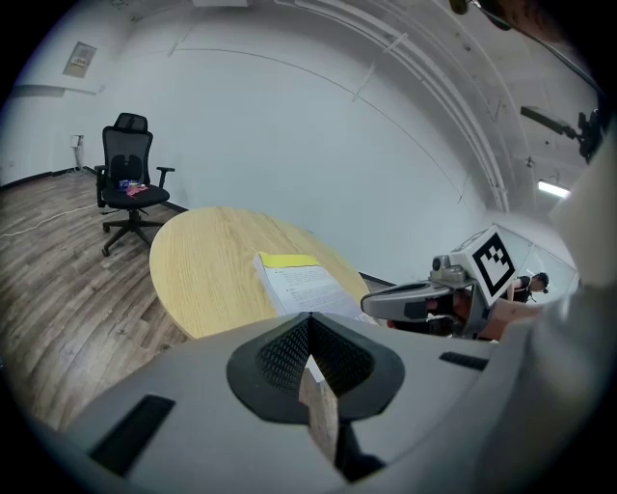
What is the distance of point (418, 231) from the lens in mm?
2093

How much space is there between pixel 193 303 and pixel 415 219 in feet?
8.669

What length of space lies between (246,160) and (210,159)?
1.450ft

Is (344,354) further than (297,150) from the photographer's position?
No

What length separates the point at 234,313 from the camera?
18.3 centimetres

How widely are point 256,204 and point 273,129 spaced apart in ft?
2.851

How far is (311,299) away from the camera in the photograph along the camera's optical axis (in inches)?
10.25

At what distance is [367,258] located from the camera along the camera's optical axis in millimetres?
2185

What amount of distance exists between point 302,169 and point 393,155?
1.221 m

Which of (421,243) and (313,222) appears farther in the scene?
(421,243)

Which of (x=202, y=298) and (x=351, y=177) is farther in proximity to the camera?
(x=351, y=177)

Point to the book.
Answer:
(304, 284)

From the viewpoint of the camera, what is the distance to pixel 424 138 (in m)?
1.475

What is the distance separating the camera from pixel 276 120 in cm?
127.5

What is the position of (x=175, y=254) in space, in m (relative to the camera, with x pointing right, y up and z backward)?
(-0.241, -0.017, -0.209)

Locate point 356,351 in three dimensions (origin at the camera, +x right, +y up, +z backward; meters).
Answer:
(0.024, -0.055, -0.063)

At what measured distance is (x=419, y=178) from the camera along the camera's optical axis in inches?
67.97

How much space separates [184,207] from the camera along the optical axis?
1.529 metres
